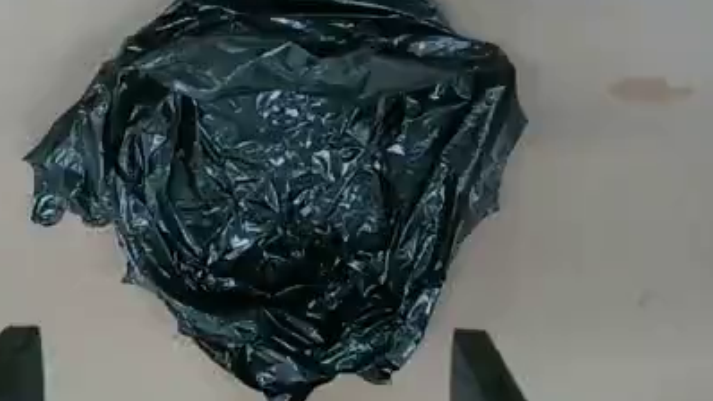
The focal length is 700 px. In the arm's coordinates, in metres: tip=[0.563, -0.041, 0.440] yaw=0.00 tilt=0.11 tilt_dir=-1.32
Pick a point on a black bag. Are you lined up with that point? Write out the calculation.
Black bag: at (285, 160)
Spot straight below the gripper: (269, 80)
Offset right in the image ≈ 0.011 m
Offset up in the image ≈ -0.093 m
Image right, in the arm's axes = (cos(yaw), sin(yaw)) = (cos(0.00), sin(0.00)) = (1.000, 0.000)
Image up, in the arm's axes = (-sin(yaw), cos(yaw)) = (0.000, 1.000)
Move = offset right × image right + offset up × image up = 0.011 × (1.000, 0.000) + (-0.093) × (0.000, 1.000) = (0.011, -0.093) m
New position = tip + move = (0.563, -0.041) + (0.011, -0.093) = (0.574, -0.134) m
Distance to move = √(0.011² + (-0.093)²) = 0.094 m
Lined up (within 0.02 m)? 0.094 ≥ 0.02, so no
